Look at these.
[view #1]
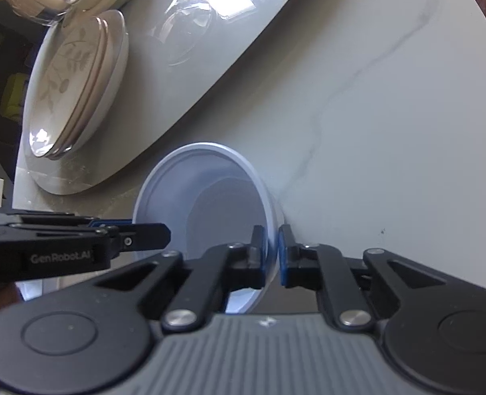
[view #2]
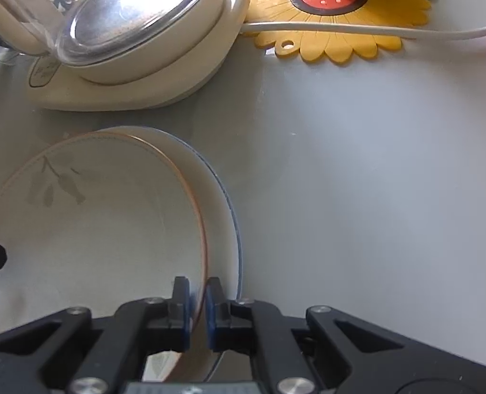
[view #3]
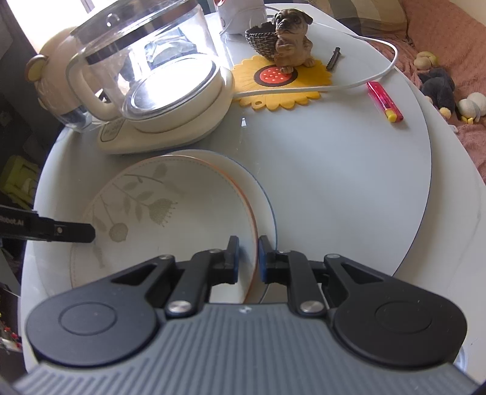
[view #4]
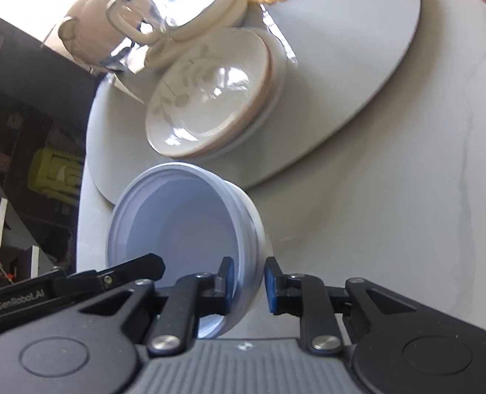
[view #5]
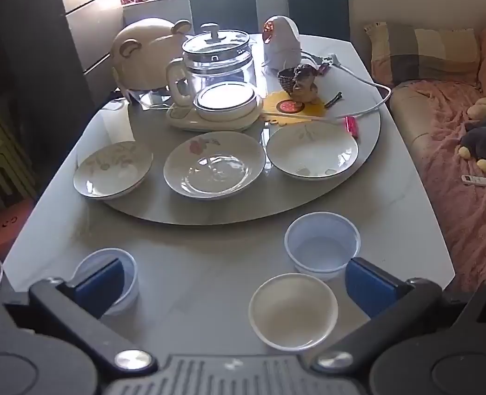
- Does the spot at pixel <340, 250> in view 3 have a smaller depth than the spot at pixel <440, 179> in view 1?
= no
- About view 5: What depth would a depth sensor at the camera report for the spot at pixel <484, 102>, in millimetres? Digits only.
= 1345
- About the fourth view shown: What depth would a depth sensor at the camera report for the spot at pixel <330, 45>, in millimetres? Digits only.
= 283
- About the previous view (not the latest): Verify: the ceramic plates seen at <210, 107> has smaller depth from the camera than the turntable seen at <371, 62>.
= no
